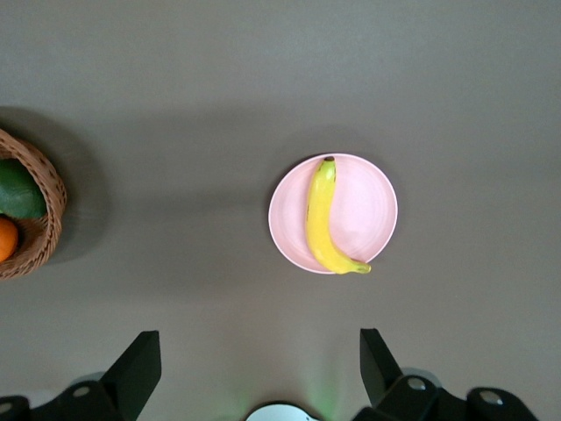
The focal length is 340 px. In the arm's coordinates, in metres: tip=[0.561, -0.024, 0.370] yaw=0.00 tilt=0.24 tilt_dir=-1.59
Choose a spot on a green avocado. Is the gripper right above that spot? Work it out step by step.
Green avocado: pixel (22, 201)
Where the gripper would land: (273, 165)
Offset right in the image: about -0.335 m
Offset up in the image: about -0.028 m
Image right, in the arm's axes = (cos(yaw), sin(yaw)) = (cos(0.00), sin(0.00)) = (1.000, 0.000)
Image up, in the arm's axes = (-sin(yaw), cos(yaw)) = (0.000, 1.000)
Move = offset right * image right + offset up * image up = -0.335 * (1.000, 0.000) + (-0.028) * (0.000, 1.000) = (-0.335, -0.028) m
New position = tip + move = (0.561, -0.024) + (-0.335, -0.028) = (0.226, -0.052) m
Length of the move = sqrt((-0.335)^2 + (-0.028)^2) = 0.336 m
Lined up (within 0.02 m)? 0.336 >= 0.02, so no
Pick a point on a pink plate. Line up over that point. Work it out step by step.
Pink plate: pixel (363, 219)
Where the gripper would land: (273, 165)
Offset right in the image: about 0.140 m
Offset up in the image: about -0.087 m
Image right, in the arm's axes = (cos(yaw), sin(yaw)) = (cos(0.00), sin(0.00)) = (1.000, 0.000)
Image up, in the arm's axes = (-sin(yaw), cos(yaw)) = (0.000, 1.000)
Move = offset right * image right + offset up * image up = 0.140 * (1.000, 0.000) + (-0.087) * (0.000, 1.000) = (0.140, -0.087) m
New position = tip + move = (0.561, -0.024) + (0.140, -0.087) = (0.701, -0.111) m
Length of the move = sqrt(0.140^2 + (-0.087)^2) = 0.165 m
Lined up to begin with (within 0.02 m)? 0.165 >= 0.02, so no
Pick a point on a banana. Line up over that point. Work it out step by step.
Banana: pixel (322, 246)
Where the gripper would land: (273, 165)
Offset right in the image: about 0.073 m
Offset up in the image: about -0.118 m
Image right, in the arm's axes = (cos(yaw), sin(yaw)) = (cos(0.00), sin(0.00)) = (1.000, 0.000)
Image up, in the arm's axes = (-sin(yaw), cos(yaw)) = (0.000, 1.000)
Move = offset right * image right + offset up * image up = 0.073 * (1.000, 0.000) + (-0.118) * (0.000, 1.000) = (0.073, -0.118) m
New position = tip + move = (0.561, -0.024) + (0.073, -0.118) = (0.634, -0.142) m
Length of the move = sqrt(0.073^2 + (-0.118)^2) = 0.139 m
Lined up to begin with (within 0.02 m)? 0.139 >= 0.02, so no
